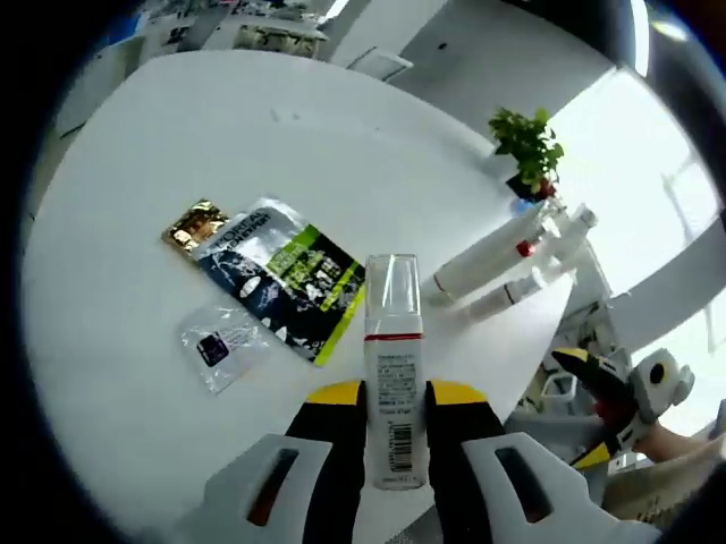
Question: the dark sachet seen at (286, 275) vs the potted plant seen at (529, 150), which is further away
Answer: the potted plant

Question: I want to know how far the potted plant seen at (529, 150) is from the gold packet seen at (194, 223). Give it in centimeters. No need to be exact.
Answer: 101 centimeters

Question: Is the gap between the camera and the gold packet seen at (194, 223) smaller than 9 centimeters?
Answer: no

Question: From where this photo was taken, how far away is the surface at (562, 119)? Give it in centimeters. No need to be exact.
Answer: 142 centimeters

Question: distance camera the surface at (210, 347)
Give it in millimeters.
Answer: 144 millimeters

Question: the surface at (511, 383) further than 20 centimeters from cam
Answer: yes

